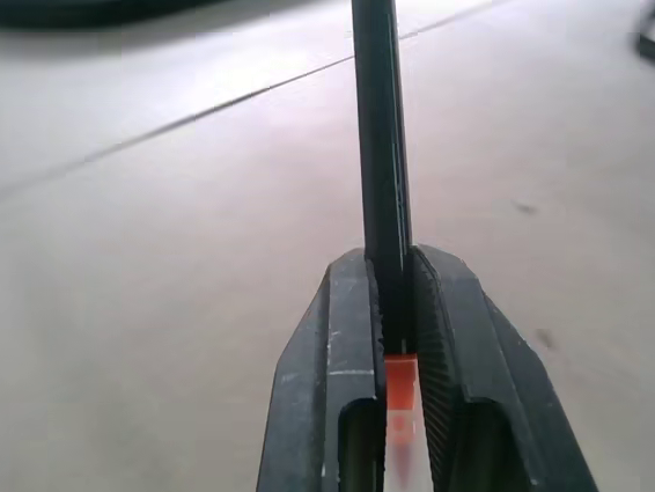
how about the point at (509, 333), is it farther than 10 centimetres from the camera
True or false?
false

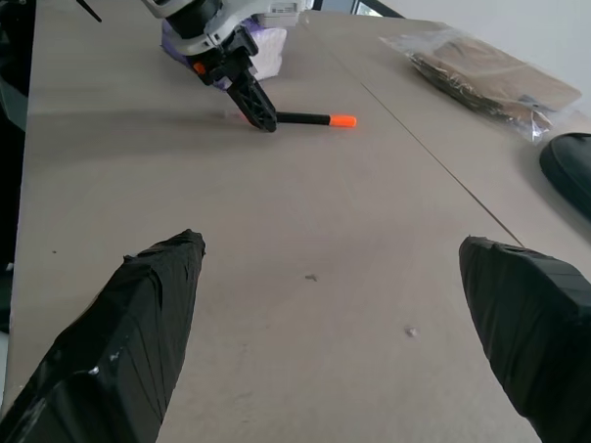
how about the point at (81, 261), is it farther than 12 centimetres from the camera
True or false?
true

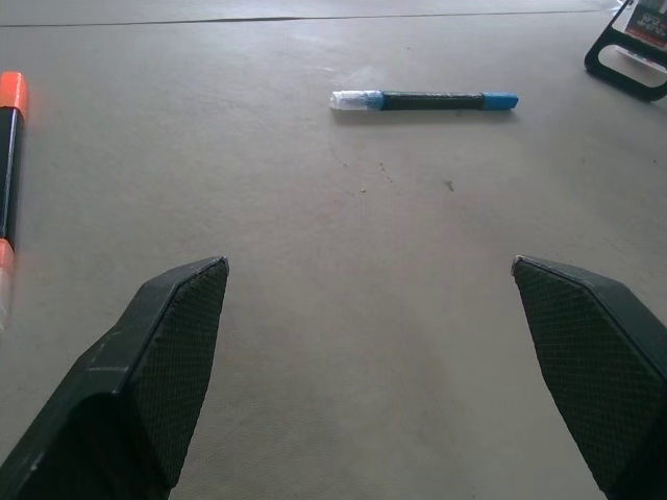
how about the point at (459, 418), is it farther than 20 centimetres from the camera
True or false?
false

